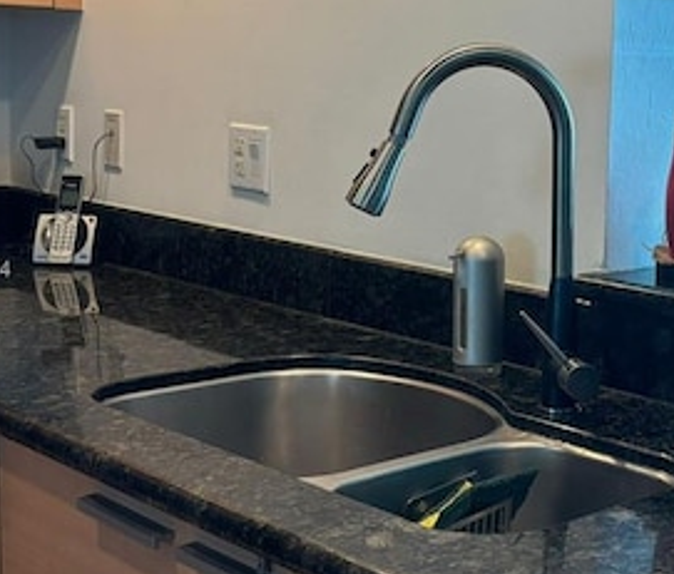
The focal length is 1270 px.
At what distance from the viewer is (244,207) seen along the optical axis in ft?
7.42

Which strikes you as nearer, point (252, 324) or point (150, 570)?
point (150, 570)

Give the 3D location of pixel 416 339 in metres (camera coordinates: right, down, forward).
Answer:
(0.12, 0.08, 1.92)

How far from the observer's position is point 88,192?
2.67 m

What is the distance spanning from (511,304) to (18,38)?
1552 millimetres

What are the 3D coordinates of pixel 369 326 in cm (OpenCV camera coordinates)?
(5, 6, 201)

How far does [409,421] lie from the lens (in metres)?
1.75

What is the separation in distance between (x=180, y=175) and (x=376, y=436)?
828mm

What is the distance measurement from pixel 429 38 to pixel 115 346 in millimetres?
639

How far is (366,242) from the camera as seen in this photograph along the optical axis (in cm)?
203

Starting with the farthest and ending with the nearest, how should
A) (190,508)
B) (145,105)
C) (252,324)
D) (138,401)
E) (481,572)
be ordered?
(145,105), (252,324), (138,401), (190,508), (481,572)

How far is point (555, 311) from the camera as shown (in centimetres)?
157

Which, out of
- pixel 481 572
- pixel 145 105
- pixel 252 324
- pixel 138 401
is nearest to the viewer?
pixel 481 572

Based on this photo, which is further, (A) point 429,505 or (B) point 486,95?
(B) point 486,95

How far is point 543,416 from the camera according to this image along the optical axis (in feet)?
4.92

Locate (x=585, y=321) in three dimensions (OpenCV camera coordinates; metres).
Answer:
(0.32, 0.05, 1.64)

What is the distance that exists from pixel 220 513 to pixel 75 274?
1.39 m

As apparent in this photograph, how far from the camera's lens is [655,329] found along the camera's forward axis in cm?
156

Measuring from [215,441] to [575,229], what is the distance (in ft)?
1.86

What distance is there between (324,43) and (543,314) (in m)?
0.63

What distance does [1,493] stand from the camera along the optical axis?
1631 millimetres

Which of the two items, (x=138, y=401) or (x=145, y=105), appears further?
(x=145, y=105)

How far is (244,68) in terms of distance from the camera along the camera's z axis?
2225mm
